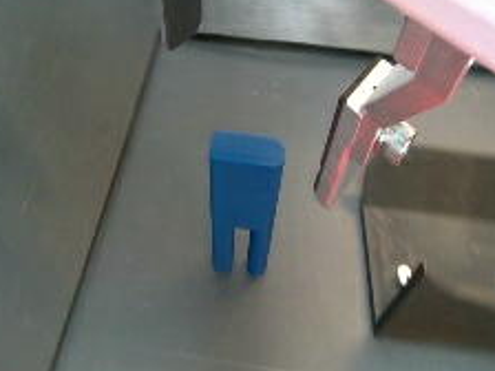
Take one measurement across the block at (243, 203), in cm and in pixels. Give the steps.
True size ≈ 3.7 cm
Endpoints: (210, 199), (274, 207)
Size in the image = sqrt((274 - 210)^2 + (207 - 199)^2) = 64 px
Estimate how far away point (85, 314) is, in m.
0.240
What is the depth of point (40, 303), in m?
0.221
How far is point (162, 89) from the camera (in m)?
0.347
